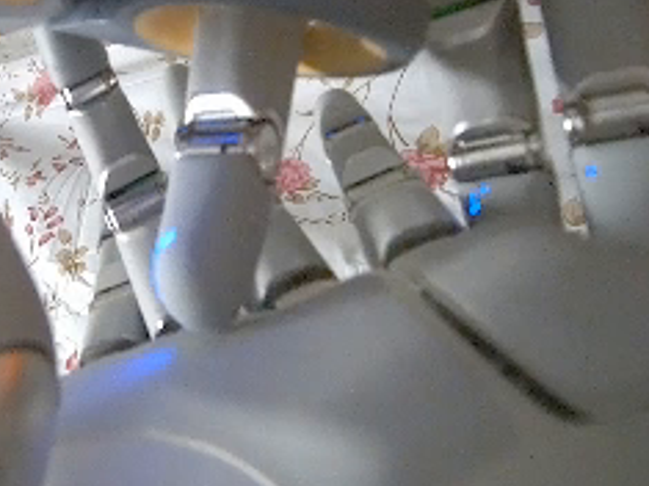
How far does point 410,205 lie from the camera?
13.7 cm

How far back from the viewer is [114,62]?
857mm

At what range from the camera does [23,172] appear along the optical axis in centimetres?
77.8

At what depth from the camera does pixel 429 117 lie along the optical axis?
0.69 metres

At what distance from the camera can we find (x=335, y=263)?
24.60 inches

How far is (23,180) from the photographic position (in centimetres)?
77.1

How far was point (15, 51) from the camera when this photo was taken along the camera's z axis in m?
1.05
